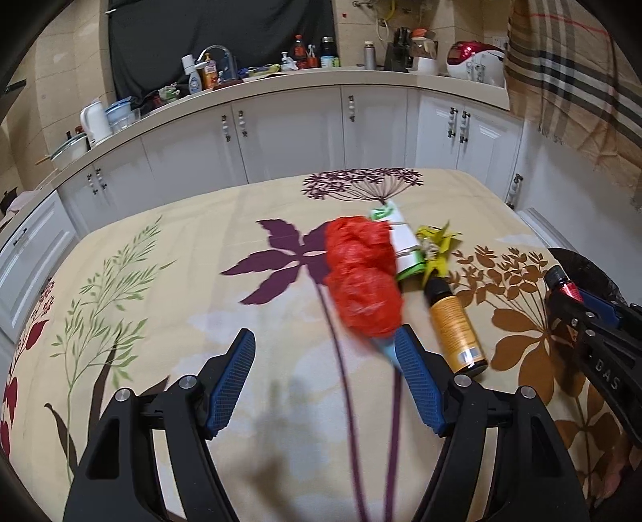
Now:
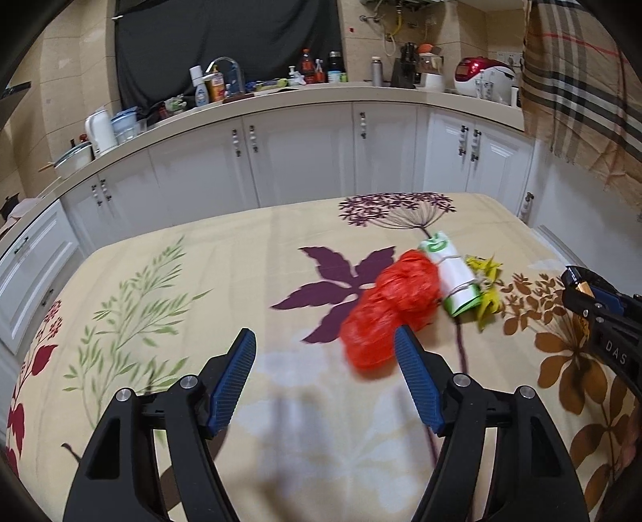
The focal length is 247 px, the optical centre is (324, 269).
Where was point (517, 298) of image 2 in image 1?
[476, 271]
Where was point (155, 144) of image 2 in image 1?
[147, 132]
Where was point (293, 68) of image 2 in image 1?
[286, 54]
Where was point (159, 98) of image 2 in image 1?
[153, 87]
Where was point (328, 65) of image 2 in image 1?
[320, 50]
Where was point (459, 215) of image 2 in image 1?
[425, 188]
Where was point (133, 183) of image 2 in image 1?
[127, 170]
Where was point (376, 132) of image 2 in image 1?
[365, 115]
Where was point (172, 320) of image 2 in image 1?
[140, 288]
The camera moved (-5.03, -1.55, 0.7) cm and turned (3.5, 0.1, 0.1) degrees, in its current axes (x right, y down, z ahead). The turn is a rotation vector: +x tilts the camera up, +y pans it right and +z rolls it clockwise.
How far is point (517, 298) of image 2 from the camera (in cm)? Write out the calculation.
Same point in image 1: (476, 271)
Lens distortion: too large to triangulate
Depth by eye: about 18.0 cm
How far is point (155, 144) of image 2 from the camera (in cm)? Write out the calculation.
Same point in image 1: (147, 132)
Lens distortion: too large to triangulate
Depth by eye: about 76.0 cm
